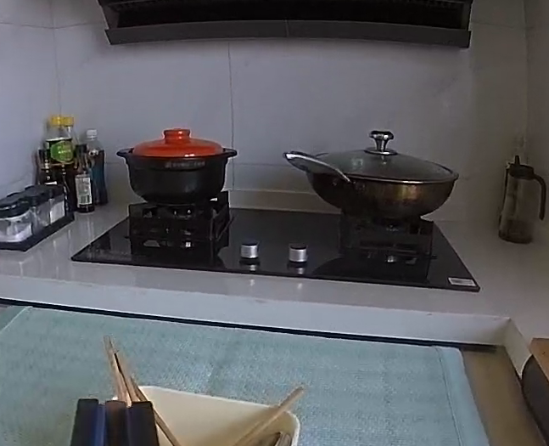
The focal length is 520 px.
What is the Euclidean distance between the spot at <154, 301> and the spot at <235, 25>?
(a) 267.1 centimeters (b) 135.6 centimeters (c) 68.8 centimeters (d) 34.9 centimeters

c

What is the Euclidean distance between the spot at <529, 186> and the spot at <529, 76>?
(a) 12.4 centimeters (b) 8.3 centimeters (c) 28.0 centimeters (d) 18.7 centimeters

c

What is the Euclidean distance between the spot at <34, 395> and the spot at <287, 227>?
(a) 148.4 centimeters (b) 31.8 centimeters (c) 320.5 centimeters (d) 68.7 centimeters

d

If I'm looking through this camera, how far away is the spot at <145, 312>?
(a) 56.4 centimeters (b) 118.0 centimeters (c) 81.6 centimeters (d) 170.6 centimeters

c

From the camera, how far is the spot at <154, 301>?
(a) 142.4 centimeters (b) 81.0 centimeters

b

